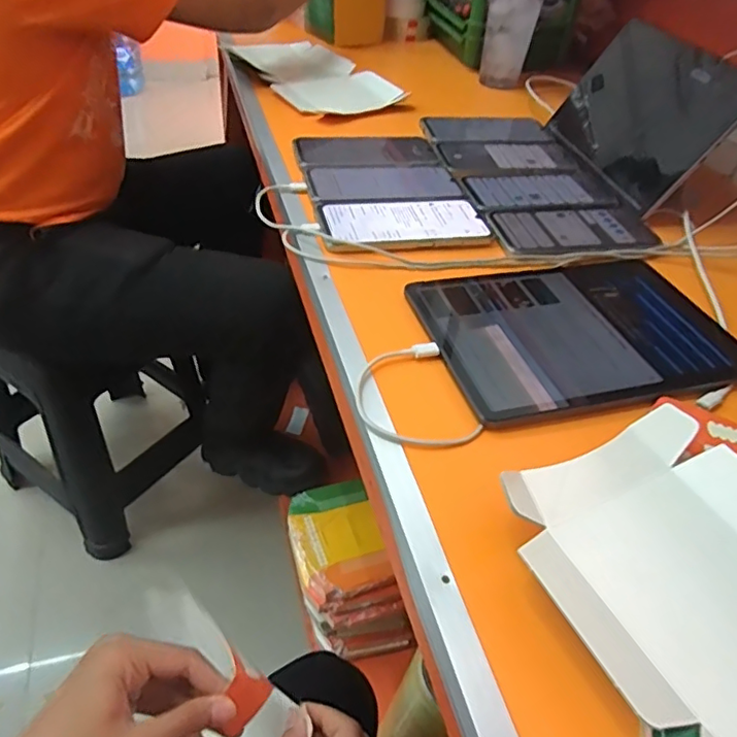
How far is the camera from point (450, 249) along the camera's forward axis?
1.833 feet

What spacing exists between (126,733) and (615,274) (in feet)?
1.711

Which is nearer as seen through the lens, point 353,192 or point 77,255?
point 353,192

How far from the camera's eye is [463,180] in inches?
26.16

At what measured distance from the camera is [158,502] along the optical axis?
1340mm

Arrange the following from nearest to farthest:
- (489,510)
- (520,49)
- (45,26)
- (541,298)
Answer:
(489,510) → (541,298) → (45,26) → (520,49)

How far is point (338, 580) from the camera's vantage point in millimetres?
843

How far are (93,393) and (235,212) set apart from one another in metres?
0.408

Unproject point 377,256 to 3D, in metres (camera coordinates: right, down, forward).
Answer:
(0.009, -0.105, 0.542)

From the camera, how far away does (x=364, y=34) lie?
3.539 feet

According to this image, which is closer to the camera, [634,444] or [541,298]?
[634,444]

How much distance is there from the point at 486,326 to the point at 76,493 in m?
0.957

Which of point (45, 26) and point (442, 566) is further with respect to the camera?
point (45, 26)

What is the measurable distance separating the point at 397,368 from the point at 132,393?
129.8cm

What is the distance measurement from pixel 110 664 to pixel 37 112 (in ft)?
2.371

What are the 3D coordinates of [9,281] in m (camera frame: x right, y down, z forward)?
(-0.486, -0.117, 0.773)

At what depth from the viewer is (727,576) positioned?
33.4 cm

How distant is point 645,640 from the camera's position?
0.971 ft

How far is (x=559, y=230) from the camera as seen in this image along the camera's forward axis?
1.983 ft

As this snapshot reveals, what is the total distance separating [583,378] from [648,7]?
0.863 m

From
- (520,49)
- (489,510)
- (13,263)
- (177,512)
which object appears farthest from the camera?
(177,512)

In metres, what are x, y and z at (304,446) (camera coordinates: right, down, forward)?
(-0.128, 0.157, 1.156)

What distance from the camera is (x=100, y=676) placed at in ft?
1.042
